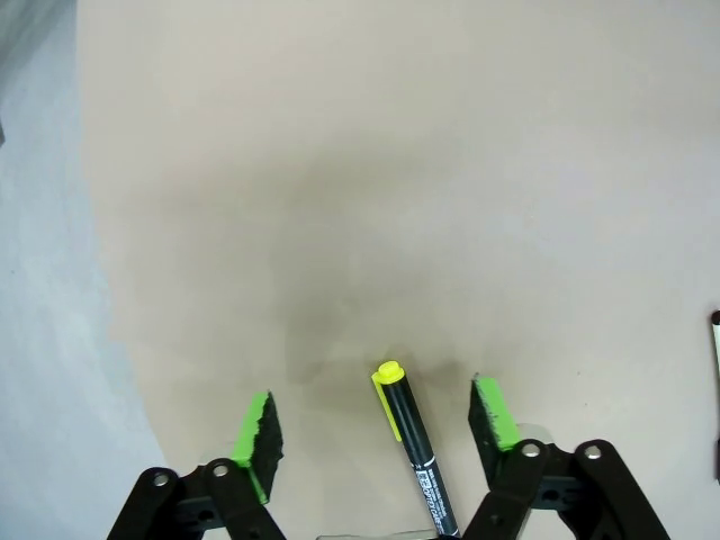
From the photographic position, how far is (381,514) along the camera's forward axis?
0.18 meters

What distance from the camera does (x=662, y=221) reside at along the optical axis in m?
0.14

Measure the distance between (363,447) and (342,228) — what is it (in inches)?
3.75

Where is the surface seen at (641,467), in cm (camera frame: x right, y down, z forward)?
(15.2, 9.9, 17.1)

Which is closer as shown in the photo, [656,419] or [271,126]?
[271,126]

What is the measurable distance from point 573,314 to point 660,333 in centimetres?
5.3

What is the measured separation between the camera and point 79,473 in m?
0.24

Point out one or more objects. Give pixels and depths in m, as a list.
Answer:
- pen (414, 449): 0.157 m

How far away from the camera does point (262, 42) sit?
0.443 feet

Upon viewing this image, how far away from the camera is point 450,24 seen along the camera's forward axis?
13.1cm

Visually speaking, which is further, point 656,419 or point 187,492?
point 656,419

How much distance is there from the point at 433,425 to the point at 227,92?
0.16 meters

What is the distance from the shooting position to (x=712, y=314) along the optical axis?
15.1 centimetres

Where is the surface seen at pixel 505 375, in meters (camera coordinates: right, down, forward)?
(0.059, 0.037, 0.161)

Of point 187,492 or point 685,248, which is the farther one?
point 685,248

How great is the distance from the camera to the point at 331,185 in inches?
5.79

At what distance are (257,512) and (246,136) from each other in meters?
0.13

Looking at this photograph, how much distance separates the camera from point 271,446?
131mm
